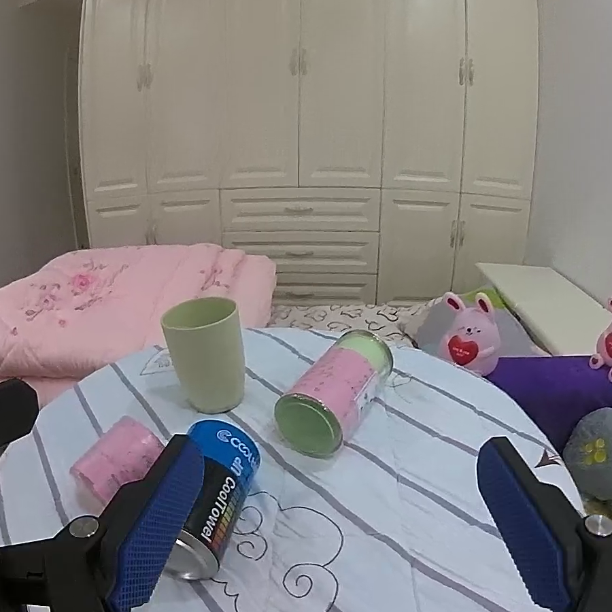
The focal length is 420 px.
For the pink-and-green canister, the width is 6.0 centimeters.
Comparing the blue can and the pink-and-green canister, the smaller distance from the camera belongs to the blue can.
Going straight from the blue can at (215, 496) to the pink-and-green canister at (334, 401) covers 13.0 centimeters.
